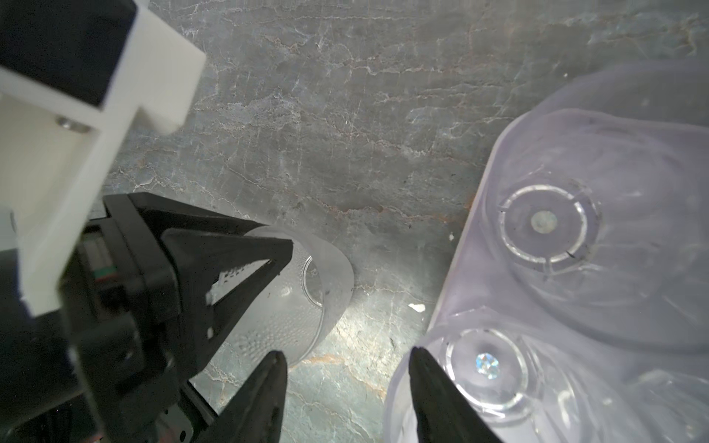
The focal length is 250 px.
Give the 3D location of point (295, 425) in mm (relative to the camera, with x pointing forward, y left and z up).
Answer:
(212, 44, -164)

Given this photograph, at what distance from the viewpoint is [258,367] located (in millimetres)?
82

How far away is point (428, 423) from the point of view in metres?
0.076

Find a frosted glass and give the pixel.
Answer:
[306, 291]

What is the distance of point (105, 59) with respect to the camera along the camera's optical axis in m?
0.067

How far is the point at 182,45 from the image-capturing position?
79 millimetres

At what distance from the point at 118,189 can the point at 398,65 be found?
378mm

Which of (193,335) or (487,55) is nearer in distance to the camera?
(193,335)

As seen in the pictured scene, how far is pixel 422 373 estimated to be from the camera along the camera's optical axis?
0.262 ft

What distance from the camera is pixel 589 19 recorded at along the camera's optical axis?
160mm

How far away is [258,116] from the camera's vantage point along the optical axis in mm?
254

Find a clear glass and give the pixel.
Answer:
[487,364]

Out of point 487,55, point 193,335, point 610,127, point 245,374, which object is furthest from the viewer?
point 245,374

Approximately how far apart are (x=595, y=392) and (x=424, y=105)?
7.94 inches

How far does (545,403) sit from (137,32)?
250 mm

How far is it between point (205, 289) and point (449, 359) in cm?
15.9

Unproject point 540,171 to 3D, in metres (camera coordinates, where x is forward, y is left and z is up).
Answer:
(0.163, -0.127, 0.030)

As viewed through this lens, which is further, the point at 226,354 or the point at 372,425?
the point at 226,354

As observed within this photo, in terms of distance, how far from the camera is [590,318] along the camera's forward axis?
0.147 meters
